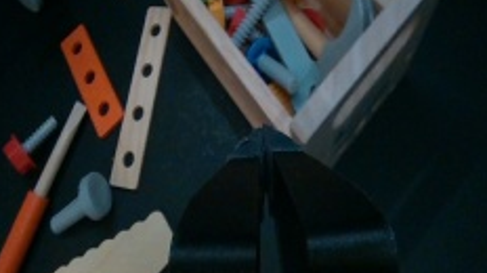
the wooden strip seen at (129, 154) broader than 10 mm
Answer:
yep
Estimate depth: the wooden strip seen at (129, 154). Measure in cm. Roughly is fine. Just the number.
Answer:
33
